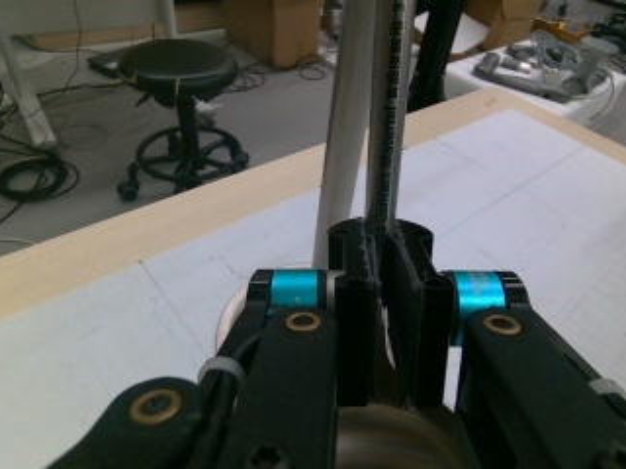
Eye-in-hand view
Operator: dist the spot at pixel (623,262) to the spot at pixel (112,235)? [mm] Just the number.
Robot: 503
Operator: Which has the larger depth value, the spot at pixel (623,262) or the spot at pixel (87,292)?
Robot: spot at pixel (623,262)
Operator: From where this photo was taken, how far away is the spot at pixel (112,235)? [mm] Just the number.
Robot: 390
Operator: Could you tell me how far apart the spot at pixel (578,43) and the spot at pixel (533,90) really are? [mm] Just the number.
Robot: 1063
Operator: is the spot at pixel (83,264) more distant from the lens than the spot at pixel (578,43)
Return a boolean.
Robot: False
Operator: How far is the spot at pixel (533,90) from me, looking through this camera? [mm] Just the number.
Robot: 1999
Operator: distance from the spot at pixel (87,292) to the spot at pixel (14,126)? [mm] Just the number.
Robot: 1659
